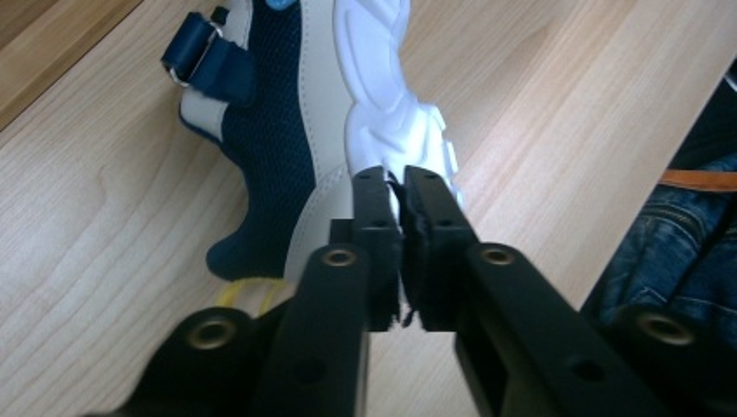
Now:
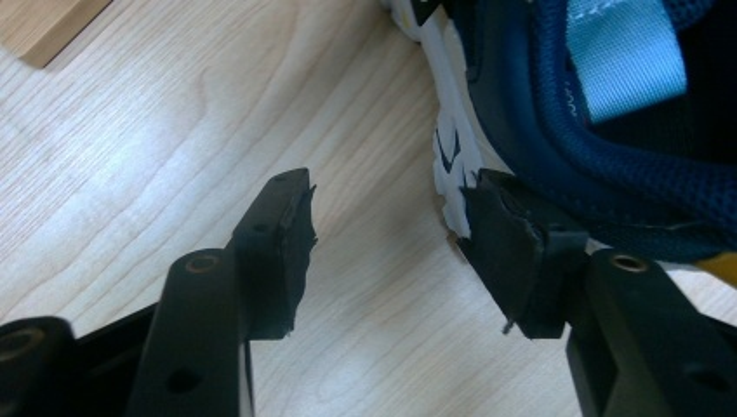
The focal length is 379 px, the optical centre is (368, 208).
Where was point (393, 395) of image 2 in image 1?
hidden
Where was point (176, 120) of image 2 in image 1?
[80, 209]
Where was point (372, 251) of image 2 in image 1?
[256, 288]
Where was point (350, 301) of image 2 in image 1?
hidden
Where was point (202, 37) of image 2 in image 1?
[98, 142]
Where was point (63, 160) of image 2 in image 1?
out of view
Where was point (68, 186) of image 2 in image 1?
out of view
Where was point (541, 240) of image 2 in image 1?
on the gripper
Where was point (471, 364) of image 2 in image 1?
hidden
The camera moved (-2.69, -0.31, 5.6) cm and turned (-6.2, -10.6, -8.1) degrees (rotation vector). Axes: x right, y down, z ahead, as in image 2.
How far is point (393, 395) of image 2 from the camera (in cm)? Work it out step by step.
Same point in image 1: hidden, so can't triangulate
Estimated depth ~ 15.4 cm
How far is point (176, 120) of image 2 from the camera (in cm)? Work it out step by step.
Same point in image 1: (80, 209)
Lens distortion: small
With the camera's turn undone = (80, 209) rotated by (6.2, 10.6, 8.1) degrees = (181, 138)
Disparity in y = 138 - 120 = 18 px
Pixels from centre = 138 - 208 = -70 px
Depth = (focal length * move down - pixels from centre * move ahead) / disparity = (379 * (-0.31) - (-70) * 5.6) / 18 = (-117.49 - (-392)) / 18 = 274.51 / 18 = 15.3 cm
